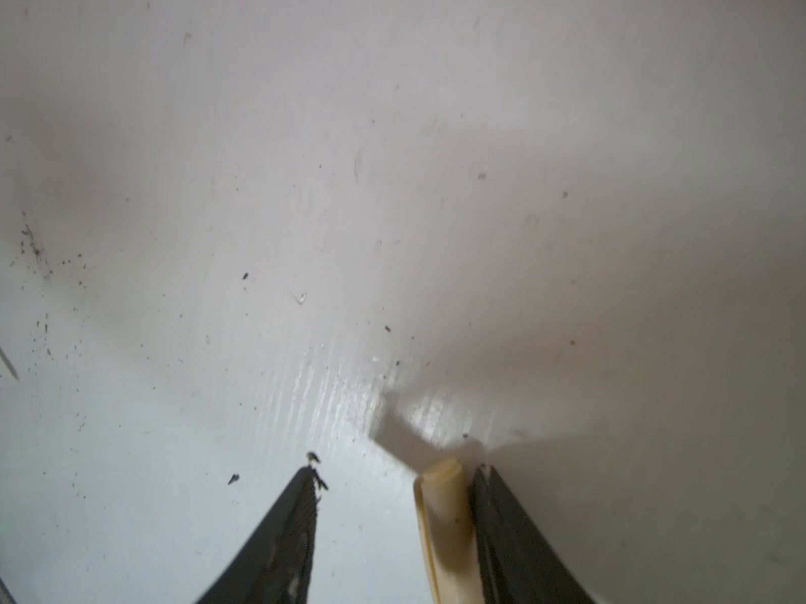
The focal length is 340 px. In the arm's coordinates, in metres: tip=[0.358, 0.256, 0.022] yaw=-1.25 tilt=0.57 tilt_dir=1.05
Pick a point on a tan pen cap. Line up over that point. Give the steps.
Tan pen cap: at (447, 517)
Spot straight below the gripper: (409, 459)
Gap right in the picture ≈ 0.014 m
Gap up in the picture ≈ -0.009 m
Picture right, in the arm's axes = (cos(yaw), sin(yaw)) = (cos(-1.25), sin(-1.25)) = (0.315, -0.949)
Picture up, in the arm's axes = (-sin(yaw), cos(yaw)) = (0.949, 0.315)
Move = gap right * picture right + gap up * picture up = 0.014 * (0.315, -0.949) + (-0.009) * (0.949, 0.315) = (-0.004, -0.016) m
New position = tip + move = (0.358, 0.256) + (-0.004, -0.016) = (0.354, 0.240) m
Distance to move = sqrt((-0.004)^2 + (-0.016)^2) = 0.016 m
Lined up before the move (within 0.02 m)? 0.016 < 0.02, so yes
